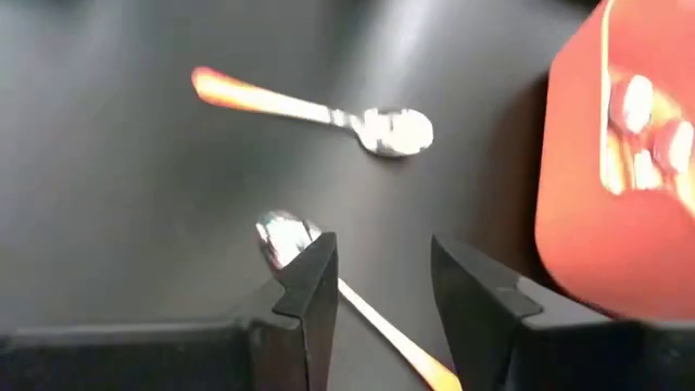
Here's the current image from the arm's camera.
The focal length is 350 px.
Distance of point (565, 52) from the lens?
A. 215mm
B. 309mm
B
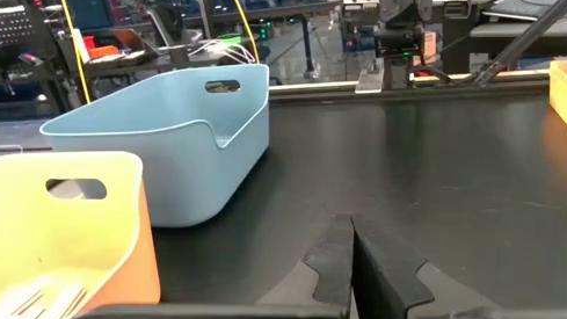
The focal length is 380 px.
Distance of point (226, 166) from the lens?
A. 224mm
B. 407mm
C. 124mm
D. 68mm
B
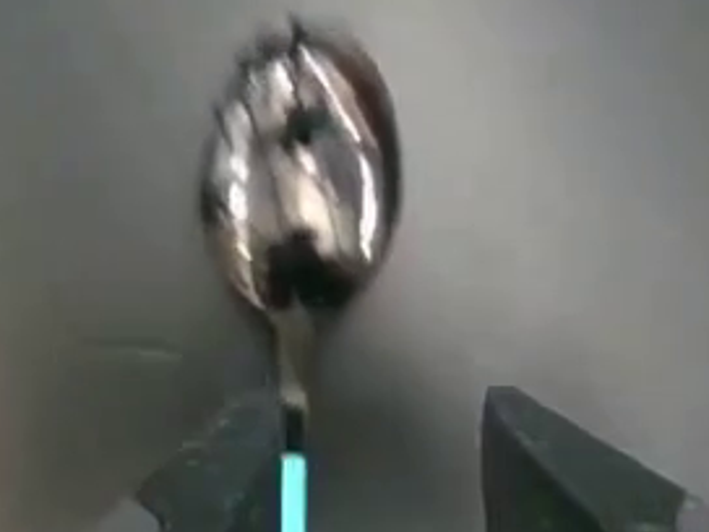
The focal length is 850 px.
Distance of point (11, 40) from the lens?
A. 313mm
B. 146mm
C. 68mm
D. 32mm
B
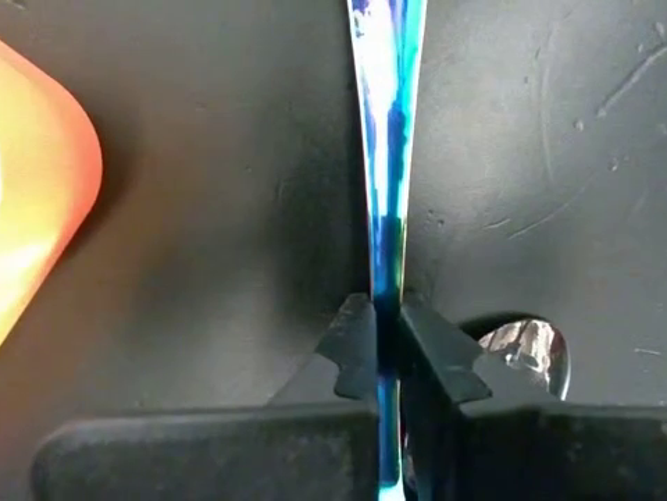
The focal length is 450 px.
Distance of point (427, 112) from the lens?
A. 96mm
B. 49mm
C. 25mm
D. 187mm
A
